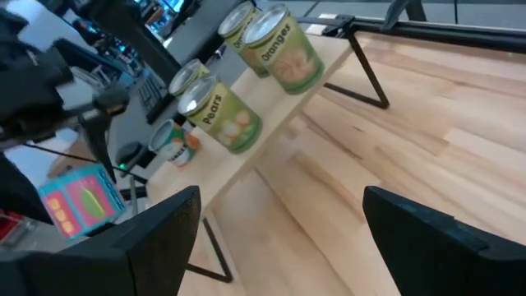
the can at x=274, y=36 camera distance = 12.2 in
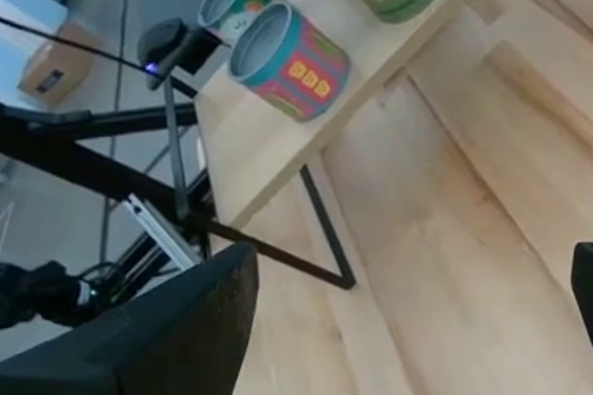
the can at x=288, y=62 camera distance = 13.1 in
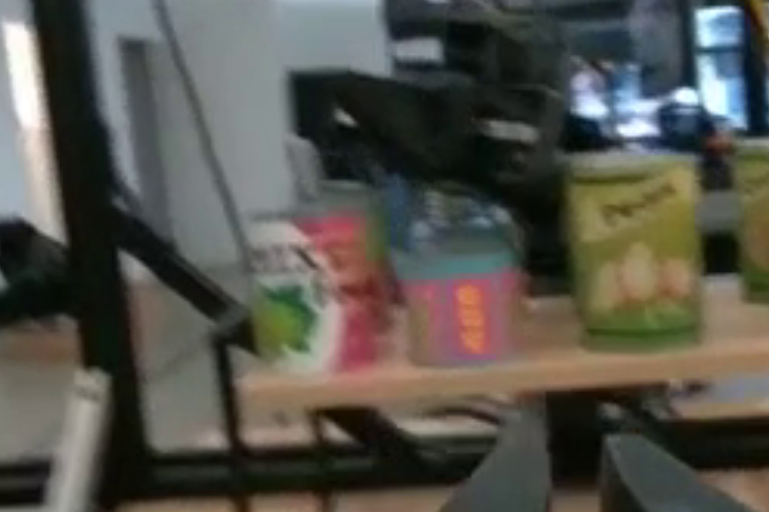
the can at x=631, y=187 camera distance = 20.3 in
